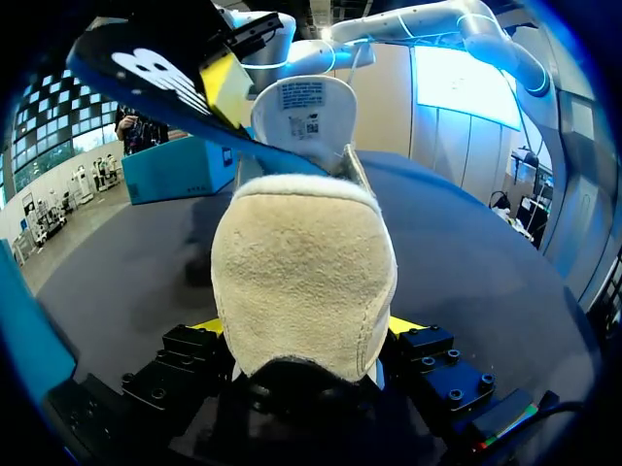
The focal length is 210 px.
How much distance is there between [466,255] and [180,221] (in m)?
0.441

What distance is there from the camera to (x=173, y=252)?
0.750ft

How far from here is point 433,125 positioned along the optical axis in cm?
159.1

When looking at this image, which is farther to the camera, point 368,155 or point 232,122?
point 368,155

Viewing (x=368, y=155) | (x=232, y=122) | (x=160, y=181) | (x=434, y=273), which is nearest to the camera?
(x=232, y=122)

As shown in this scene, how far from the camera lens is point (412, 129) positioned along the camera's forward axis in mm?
1745

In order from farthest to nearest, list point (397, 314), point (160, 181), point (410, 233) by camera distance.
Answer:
point (160, 181)
point (410, 233)
point (397, 314)

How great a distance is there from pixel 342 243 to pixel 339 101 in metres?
0.119

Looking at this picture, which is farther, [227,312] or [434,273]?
[434,273]

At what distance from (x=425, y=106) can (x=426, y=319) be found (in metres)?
2.194

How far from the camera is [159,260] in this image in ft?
0.701

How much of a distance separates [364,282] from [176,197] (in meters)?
0.499

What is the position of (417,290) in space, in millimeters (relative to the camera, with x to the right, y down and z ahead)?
(100, 49, 168)

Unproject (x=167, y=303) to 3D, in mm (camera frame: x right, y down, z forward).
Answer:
(-136, 63, 156)

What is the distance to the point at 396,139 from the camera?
1.856 m

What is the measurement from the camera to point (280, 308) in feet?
0.190

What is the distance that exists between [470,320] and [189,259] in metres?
0.304

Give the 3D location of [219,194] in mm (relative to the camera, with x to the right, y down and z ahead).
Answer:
(-197, -94, 413)

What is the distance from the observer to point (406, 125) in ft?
5.717

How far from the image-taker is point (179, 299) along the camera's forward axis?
0.534 ft

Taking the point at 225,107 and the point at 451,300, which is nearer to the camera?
the point at 225,107

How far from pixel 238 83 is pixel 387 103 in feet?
7.265

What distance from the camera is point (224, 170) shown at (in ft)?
1.498
